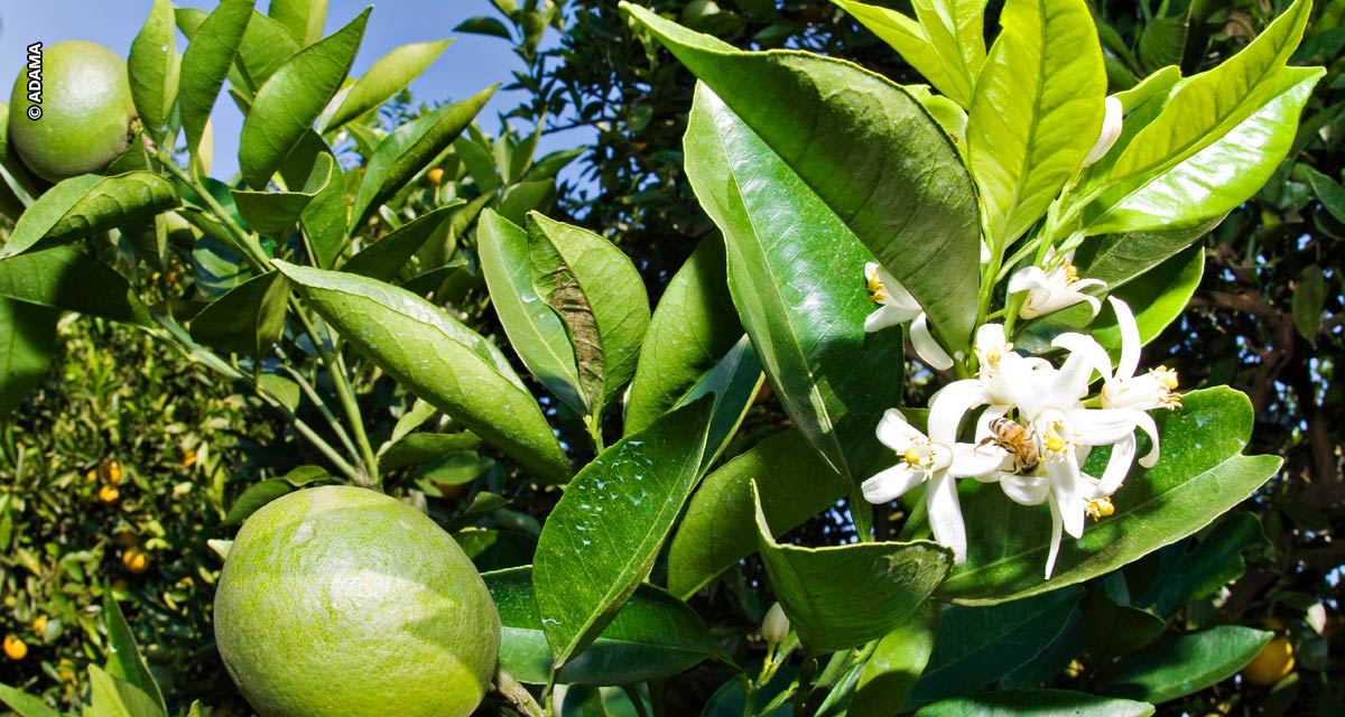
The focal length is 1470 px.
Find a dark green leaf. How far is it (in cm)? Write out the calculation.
Location: (796, 287)
Endpoints: (702, 85), (872, 459)
Span in pixels = sqrt((872 - 702)^2 + (459 - 85)^2) = 411 px
Physical span ≈ 10.3 cm
Depth = focal length * physical span / span in pixels = 1470 * 10.3 / 411 = 36.8 cm
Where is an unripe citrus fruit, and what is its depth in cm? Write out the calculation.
Location: (352, 610)
Endpoints: (221, 575), (498, 648)
Span in pixels = sqrt((498 - 221)^2 + (648 - 575)^2) = 286 px
Physical span ≈ 6.6 cm
Depth = focal length * physical span / span in pixels = 1470 * 6.6 / 286 = 33.9 cm
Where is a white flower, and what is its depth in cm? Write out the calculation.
Location: (935, 462)
Endpoints: (934, 538), (940, 390)
Span in pixels = sqrt((940 - 934)^2 + (538 - 390)^2) = 148 px
Physical span ≈ 3.4 cm
Depth = focal length * physical span / span in pixels = 1470 * 3.4 / 148 = 33.8 cm
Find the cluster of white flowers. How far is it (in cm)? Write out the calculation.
Location: (1021, 415)
Endpoints: (879, 439), (1175, 388)
Span in pixels = sqrt((1175 - 879)^2 + (439 - 388)^2) = 300 px
Physical span ≈ 6.9 cm
Depth = focal length * physical span / span in pixels = 1470 * 6.9 / 300 = 33.8 cm
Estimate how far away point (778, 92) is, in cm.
28.2
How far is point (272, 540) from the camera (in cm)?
34.7
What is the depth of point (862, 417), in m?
0.36
